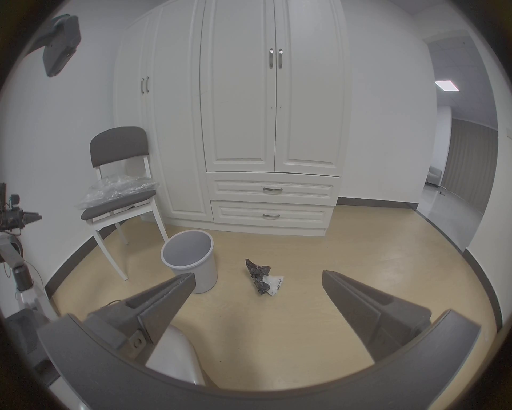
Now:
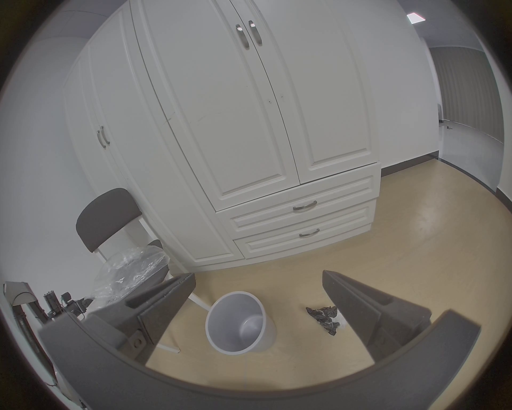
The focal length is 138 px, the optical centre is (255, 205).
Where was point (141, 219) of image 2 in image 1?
[145, 157]
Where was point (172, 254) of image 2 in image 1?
[156, 199]
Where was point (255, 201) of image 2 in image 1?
[237, 173]
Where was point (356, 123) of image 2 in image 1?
[329, 142]
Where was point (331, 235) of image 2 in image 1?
[289, 226]
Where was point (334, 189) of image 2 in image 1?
[299, 185]
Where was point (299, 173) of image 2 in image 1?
[275, 163]
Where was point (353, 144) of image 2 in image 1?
[322, 156]
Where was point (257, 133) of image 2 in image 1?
[256, 125]
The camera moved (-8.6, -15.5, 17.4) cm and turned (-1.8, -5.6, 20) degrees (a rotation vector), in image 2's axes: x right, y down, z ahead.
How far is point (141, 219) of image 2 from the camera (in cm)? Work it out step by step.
Same point in image 1: (145, 157)
Lens distortion: too large to triangulate
Estimated depth ≈ 61.9 cm
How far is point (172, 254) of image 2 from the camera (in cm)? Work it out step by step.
Same point in image 1: (156, 199)
Lens distortion: too large to triangulate
Estimated depth ≈ 81.9 cm
